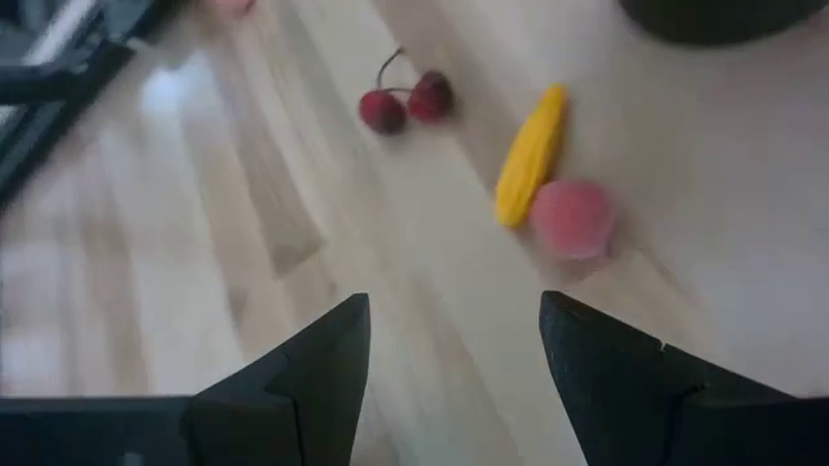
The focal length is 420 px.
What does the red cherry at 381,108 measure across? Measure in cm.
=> I'd say 2.5 cm.
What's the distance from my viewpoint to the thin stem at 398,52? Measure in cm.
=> 23.1 cm or so.
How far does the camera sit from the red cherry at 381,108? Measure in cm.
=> The depth is 20.9 cm.
